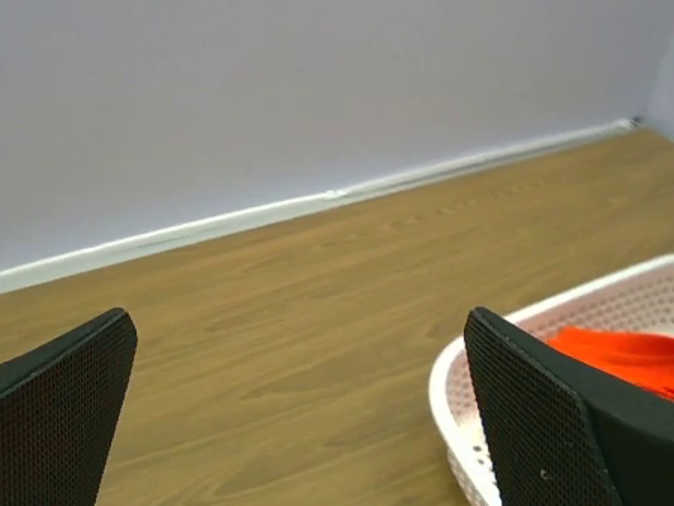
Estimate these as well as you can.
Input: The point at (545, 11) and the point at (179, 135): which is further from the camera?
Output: point at (545, 11)
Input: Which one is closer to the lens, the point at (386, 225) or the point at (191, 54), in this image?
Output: point at (191, 54)
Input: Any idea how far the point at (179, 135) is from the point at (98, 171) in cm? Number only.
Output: 9.6
